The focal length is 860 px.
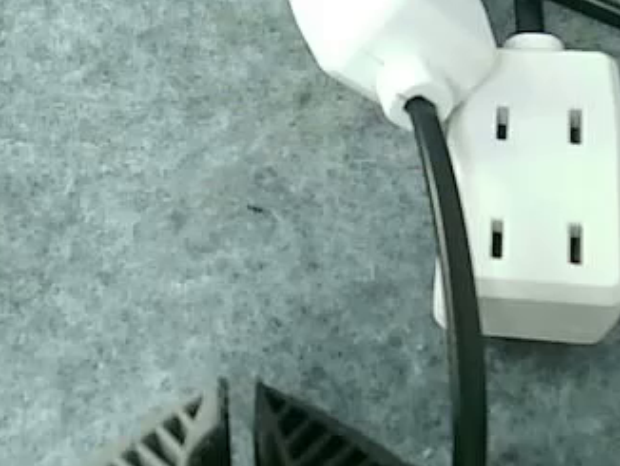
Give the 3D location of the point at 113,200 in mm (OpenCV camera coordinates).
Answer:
(-39, -6, 169)

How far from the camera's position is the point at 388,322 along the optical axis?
6.11 inches

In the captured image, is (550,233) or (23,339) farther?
(23,339)

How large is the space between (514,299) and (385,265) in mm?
30

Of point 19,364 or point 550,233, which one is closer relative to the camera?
point 550,233

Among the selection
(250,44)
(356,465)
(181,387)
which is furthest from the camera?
(250,44)

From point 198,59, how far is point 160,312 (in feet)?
0.17

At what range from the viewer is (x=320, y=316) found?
0.16 meters

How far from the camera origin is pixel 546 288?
0.13 m

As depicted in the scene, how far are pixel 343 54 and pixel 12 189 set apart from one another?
7.4 cm

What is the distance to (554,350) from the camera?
151mm

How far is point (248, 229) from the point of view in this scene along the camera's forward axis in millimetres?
164

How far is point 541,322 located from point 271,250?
0.05 metres

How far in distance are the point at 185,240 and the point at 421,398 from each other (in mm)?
53

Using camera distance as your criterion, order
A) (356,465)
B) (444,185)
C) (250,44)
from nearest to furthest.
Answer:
1. (356,465)
2. (444,185)
3. (250,44)

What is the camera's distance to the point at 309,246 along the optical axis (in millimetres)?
161

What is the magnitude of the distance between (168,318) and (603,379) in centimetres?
7.9

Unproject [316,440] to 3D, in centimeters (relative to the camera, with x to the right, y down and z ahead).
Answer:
(0.1, 2.8, 11.5)

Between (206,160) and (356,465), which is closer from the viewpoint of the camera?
(356,465)

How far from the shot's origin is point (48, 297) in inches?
6.47

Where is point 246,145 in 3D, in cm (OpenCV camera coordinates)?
(-1.3, -1.7, 16.9)

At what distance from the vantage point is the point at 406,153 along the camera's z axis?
165 millimetres

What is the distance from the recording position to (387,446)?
14.8cm
